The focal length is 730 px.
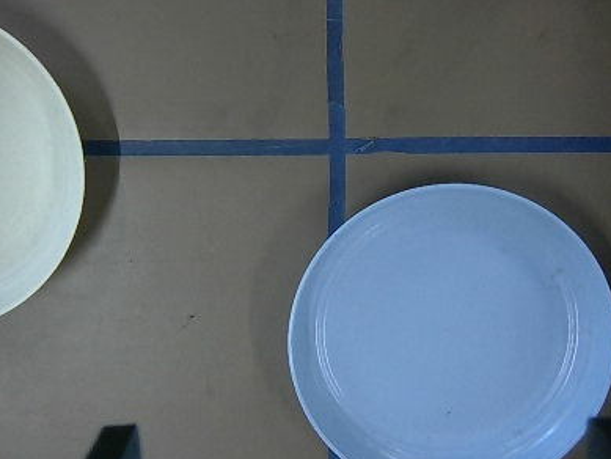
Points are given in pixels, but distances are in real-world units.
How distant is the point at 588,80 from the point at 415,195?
12.8 cm

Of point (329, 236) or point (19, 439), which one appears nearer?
point (329, 236)

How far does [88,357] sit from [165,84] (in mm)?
188

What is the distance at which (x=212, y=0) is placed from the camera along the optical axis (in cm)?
43.6

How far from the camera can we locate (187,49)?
443mm

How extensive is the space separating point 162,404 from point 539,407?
0.807 ft

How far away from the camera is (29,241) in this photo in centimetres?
46.1

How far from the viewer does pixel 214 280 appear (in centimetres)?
47.4

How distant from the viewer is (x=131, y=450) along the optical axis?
5.56 inches

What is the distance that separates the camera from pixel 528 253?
45.8 cm

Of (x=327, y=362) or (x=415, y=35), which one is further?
(x=327, y=362)

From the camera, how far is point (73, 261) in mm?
474

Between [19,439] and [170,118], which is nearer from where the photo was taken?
[170,118]

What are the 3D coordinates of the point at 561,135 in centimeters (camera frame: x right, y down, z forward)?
(15.9, -5.8, 44.6)

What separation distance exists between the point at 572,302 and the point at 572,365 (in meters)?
0.041

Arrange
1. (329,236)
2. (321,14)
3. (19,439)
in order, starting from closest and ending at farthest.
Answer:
(321,14) < (329,236) < (19,439)

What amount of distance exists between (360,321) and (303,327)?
0.121 feet

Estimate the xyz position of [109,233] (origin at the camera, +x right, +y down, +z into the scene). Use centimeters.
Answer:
(-12.6, 0.2, 46.9)

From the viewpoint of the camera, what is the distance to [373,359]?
0.478 metres

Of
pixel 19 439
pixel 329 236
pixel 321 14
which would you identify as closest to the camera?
pixel 321 14

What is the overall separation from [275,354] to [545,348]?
0.174 metres

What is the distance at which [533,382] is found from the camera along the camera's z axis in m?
0.477

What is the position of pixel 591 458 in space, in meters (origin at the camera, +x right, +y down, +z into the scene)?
(0.057, 0.046, 0.149)
